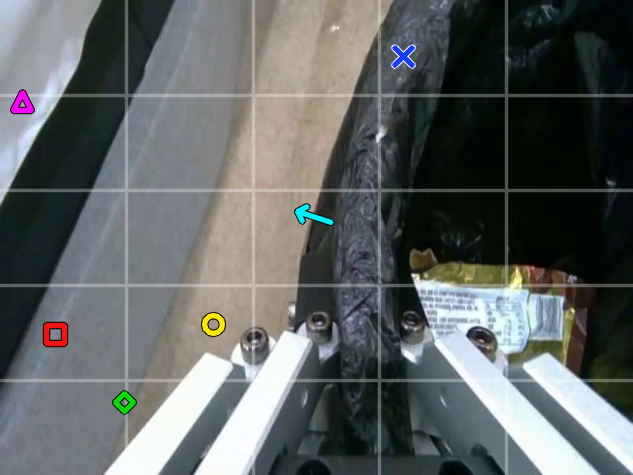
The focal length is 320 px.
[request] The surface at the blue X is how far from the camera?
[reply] roughly 11.1 cm
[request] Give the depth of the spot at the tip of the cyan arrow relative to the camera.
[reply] roughly 53.5 cm
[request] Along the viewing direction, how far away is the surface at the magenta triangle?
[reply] roughly 24.9 cm
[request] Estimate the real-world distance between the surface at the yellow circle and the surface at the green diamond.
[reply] roughly 13.8 cm
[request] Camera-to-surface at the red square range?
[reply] roughly 31.9 cm
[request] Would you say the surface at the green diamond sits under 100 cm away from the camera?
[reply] yes
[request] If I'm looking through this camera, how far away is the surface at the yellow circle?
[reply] roughly 48.7 cm
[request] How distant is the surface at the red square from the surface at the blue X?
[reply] roughly 37.7 cm
